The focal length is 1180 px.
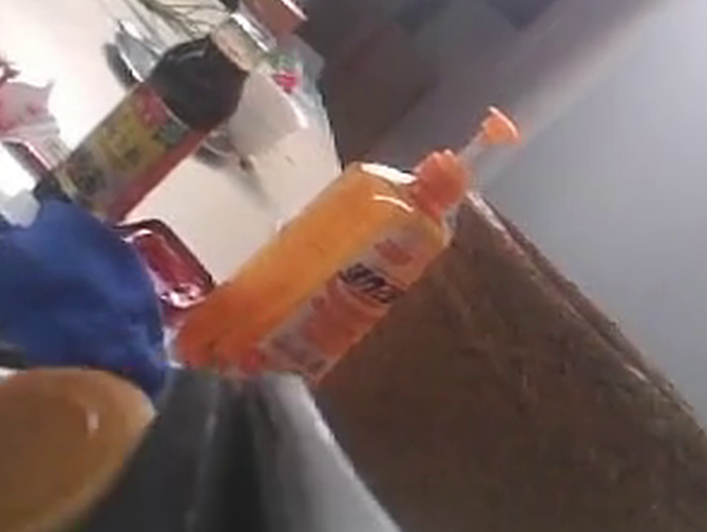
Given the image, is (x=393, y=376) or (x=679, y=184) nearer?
(x=393, y=376)

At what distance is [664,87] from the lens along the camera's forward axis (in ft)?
7.075

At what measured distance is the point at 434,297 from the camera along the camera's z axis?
77.8cm

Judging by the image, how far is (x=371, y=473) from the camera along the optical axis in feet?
2.474

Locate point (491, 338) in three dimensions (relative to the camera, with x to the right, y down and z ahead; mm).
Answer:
(82, 42, 732)

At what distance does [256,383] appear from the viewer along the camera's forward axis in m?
0.113

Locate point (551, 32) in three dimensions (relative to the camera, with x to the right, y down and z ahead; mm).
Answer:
(435, -514, 2626)

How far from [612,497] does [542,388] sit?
0.233 ft

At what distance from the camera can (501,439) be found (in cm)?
72.2

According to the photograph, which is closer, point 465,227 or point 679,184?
point 465,227

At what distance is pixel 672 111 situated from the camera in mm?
2089

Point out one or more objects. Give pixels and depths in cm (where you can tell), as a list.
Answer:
- orange bottle [335, 256]
- wicker basket [551, 441]: 71.4 cm
- blue cloth [34, 282]

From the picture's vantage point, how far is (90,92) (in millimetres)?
1099

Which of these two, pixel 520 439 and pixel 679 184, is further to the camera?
pixel 679 184

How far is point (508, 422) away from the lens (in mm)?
721

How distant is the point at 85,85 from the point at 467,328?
1.751 ft

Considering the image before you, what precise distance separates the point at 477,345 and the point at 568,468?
85 mm

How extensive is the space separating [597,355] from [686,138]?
4.576ft
